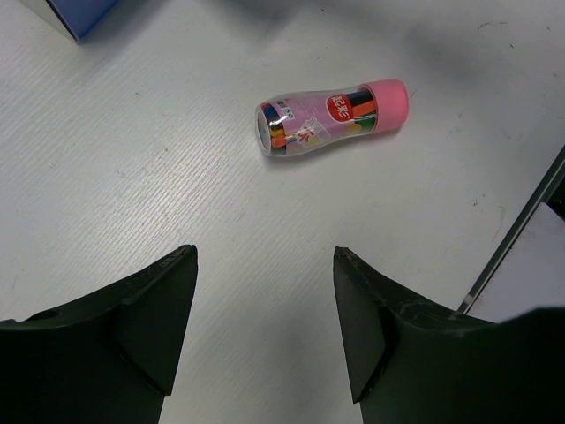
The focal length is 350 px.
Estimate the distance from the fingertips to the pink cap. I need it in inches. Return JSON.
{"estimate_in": 8.0}
